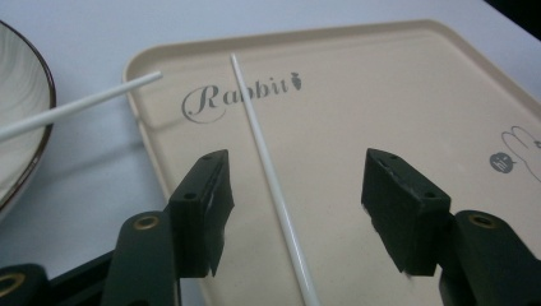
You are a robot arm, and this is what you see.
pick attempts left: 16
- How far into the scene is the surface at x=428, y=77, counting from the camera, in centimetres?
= 28.4
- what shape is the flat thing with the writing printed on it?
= it looks like a rectangle with rounded corners.
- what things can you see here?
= there's a tray with writing on it, two thin sticks, part of a bowl and the gripper's fingers.
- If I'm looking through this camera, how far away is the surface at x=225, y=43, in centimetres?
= 21.9
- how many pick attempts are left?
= there are 16 pick attempts left.
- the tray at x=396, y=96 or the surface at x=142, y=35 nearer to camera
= surface at x=142, y=35
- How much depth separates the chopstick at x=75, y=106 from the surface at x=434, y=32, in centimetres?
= 21.7
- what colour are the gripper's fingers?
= they're black.
